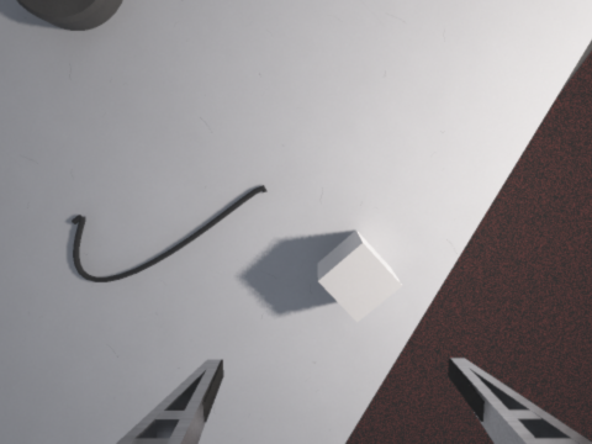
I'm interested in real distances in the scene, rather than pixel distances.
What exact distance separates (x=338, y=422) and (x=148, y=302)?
0.686 feet

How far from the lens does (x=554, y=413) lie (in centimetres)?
121.3

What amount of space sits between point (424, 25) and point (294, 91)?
10.9 cm

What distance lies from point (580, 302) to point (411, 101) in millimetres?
1247

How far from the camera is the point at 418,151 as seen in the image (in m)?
0.281

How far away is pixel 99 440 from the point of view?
1.147ft

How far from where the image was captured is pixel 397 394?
4.039 ft

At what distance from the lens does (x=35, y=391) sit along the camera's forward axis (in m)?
0.343

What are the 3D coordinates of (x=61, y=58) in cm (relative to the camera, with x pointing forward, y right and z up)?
(28.3, -18.9, 13.2)

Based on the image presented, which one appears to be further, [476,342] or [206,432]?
[476,342]

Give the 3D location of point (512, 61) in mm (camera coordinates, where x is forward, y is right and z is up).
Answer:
(265, 164, 122)

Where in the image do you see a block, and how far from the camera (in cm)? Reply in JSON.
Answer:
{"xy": [357, 276], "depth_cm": 25.8}

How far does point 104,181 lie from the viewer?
30.0 centimetres

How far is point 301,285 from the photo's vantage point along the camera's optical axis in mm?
308

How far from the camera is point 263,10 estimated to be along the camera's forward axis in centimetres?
26.8

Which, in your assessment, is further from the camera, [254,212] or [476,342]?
[476,342]

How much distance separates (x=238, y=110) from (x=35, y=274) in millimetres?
238
